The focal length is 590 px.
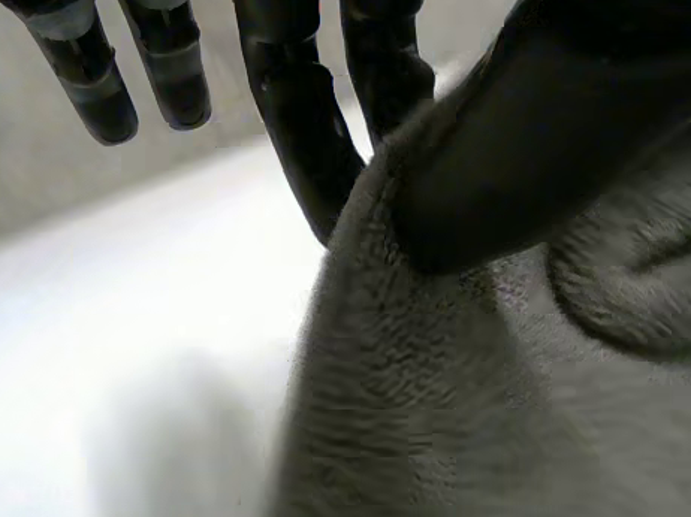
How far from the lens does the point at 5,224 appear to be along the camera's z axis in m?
0.58

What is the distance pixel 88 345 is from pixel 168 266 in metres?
0.09

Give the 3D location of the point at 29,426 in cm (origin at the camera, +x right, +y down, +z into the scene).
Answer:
(-14.9, 7.9, 27.4)

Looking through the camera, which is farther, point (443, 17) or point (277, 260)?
point (443, 17)

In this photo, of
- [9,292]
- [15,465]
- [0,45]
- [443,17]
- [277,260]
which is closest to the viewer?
[15,465]

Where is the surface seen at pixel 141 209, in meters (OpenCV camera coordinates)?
(-0.186, -0.044, 0.545)

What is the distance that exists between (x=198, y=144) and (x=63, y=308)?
12.33 inches

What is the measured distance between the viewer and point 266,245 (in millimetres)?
391

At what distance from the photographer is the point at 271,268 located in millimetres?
362

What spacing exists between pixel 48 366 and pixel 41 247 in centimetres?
23.9

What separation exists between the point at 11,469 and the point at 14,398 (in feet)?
0.20

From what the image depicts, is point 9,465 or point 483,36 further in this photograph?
point 483,36

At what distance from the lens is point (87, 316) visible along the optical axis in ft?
1.19

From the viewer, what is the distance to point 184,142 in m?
0.65

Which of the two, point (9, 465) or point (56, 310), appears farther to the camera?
point (56, 310)

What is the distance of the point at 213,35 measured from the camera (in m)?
0.63

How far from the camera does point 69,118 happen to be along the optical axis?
0.58 m

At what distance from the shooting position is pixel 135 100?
608mm

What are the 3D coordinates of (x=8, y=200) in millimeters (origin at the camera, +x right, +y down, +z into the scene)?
(-325, -55, 576)

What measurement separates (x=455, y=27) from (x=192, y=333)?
621mm

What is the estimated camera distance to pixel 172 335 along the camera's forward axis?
31.9 cm

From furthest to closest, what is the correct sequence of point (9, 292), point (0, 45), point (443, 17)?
point (443, 17)
point (0, 45)
point (9, 292)

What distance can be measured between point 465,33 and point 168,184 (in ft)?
1.47
